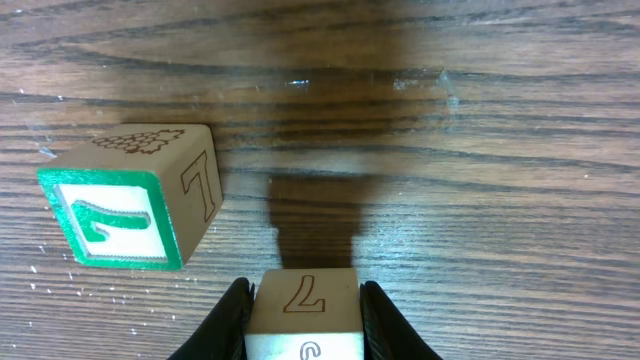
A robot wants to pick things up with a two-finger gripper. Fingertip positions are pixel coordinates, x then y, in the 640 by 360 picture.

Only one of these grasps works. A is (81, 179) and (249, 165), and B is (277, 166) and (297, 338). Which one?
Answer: A

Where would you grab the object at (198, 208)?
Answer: [[21, 104], [288, 242]]

